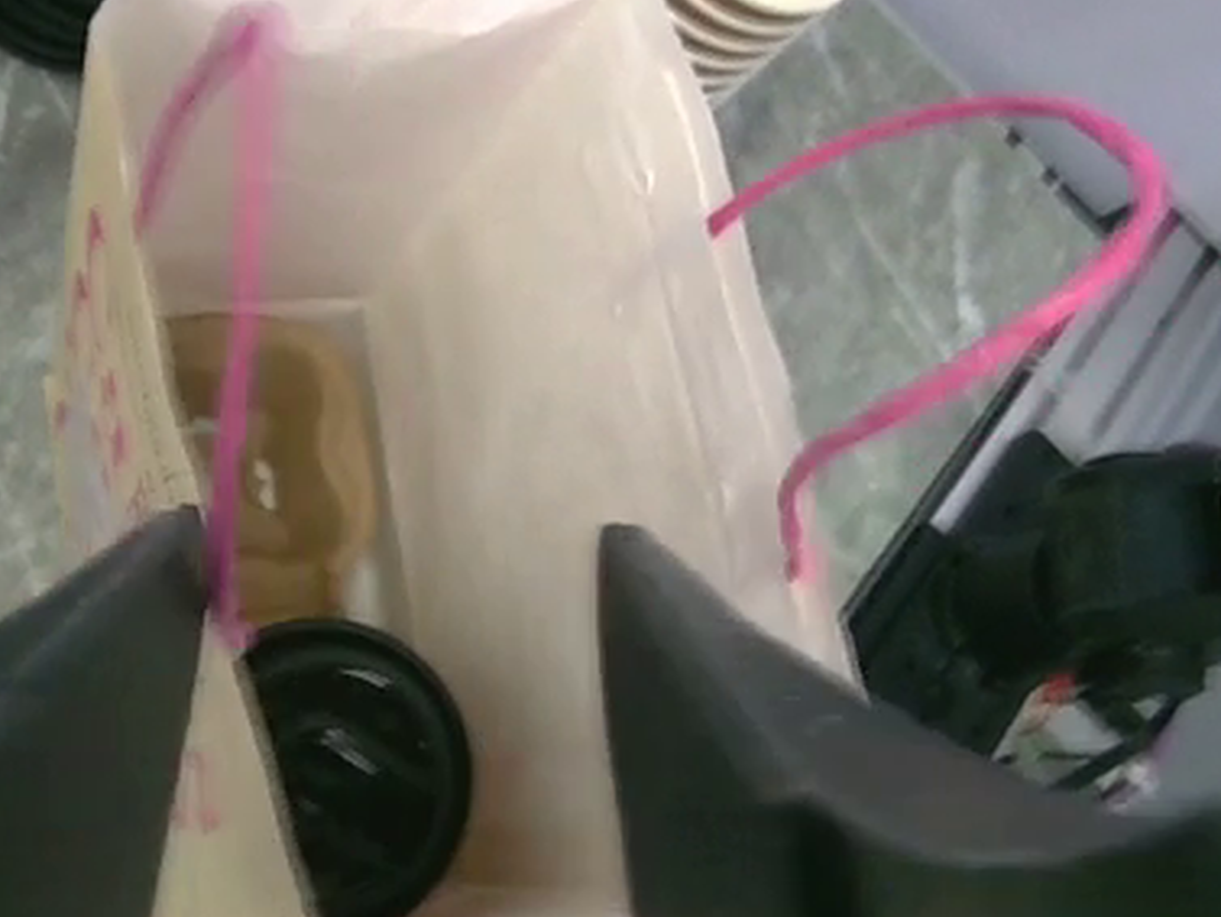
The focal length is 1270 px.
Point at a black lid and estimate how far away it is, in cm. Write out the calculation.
Location: (364, 727)
Endpoints: (333, 619), (414, 906)
Size in pixels = √((414 − 333)² + (906 − 619)²) = 298 px
Physical size ≈ 8.0 cm
Distance from the camera = focal length × physical size ÷ size in pixels = 1270 × 8.0 ÷ 298 = 34.1 cm
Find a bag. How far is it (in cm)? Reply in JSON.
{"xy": [464, 163], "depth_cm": 35.8}
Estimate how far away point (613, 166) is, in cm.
30.1
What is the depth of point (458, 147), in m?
0.345
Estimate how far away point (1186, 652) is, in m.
0.442
